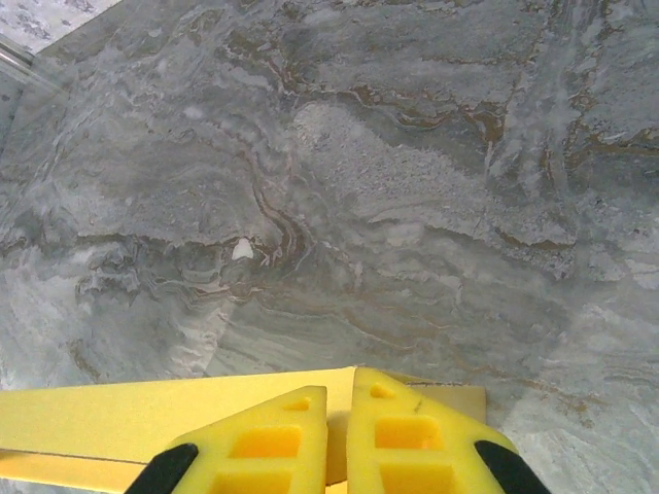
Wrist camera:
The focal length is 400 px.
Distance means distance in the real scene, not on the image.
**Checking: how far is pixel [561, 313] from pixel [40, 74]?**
approximately 31.7 in

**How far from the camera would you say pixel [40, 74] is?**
approximately 25.6 in

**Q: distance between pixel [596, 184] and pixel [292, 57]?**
approximately 10.5 in

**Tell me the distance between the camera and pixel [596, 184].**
approximately 8.3 in

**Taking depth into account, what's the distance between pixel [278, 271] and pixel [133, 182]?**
approximately 9.1 in

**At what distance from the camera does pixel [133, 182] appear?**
approximately 16.8 in

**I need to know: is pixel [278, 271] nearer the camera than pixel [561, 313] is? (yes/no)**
no

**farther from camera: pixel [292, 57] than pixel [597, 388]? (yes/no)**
yes

